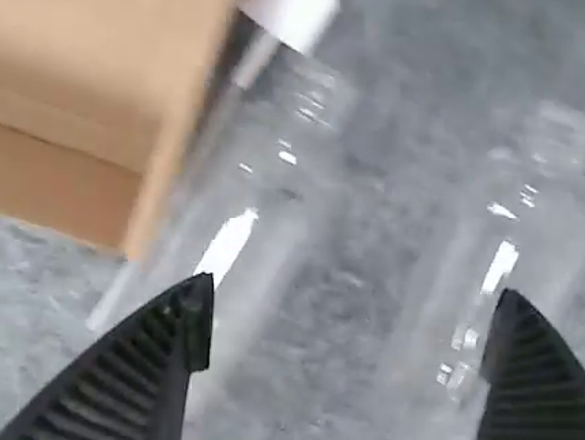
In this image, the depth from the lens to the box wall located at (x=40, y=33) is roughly 18 centimetres.
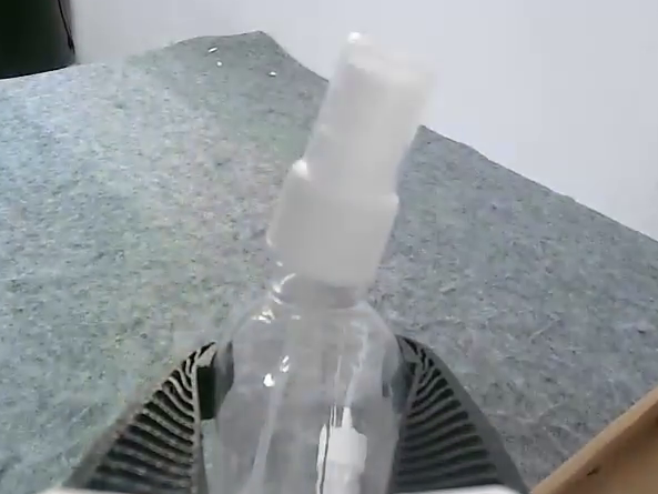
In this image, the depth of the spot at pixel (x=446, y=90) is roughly 50 centimetres.
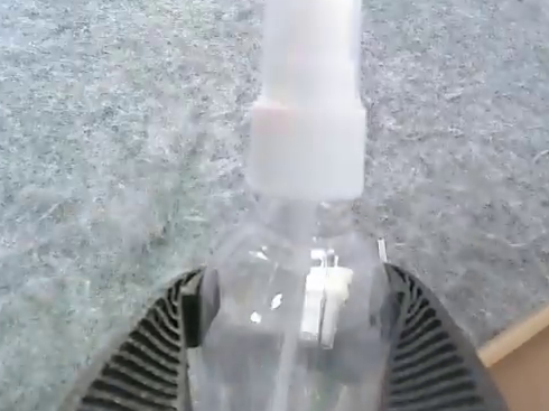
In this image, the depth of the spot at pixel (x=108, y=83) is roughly 28 centimetres.
